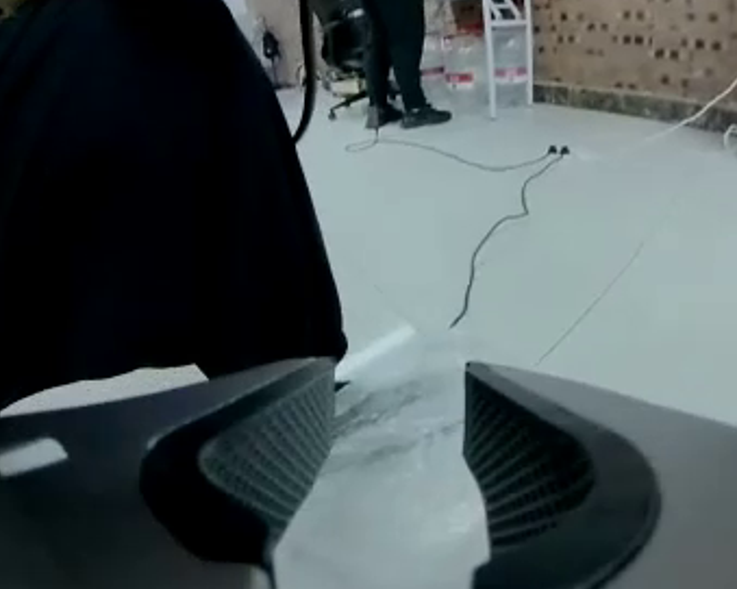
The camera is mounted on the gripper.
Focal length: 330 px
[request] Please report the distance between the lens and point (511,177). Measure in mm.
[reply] roughly 945 mm
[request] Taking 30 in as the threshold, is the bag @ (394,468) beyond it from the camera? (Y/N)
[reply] N
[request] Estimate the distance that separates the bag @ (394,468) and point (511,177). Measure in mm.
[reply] roughly 898 mm
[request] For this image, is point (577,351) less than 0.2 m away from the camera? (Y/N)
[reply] N
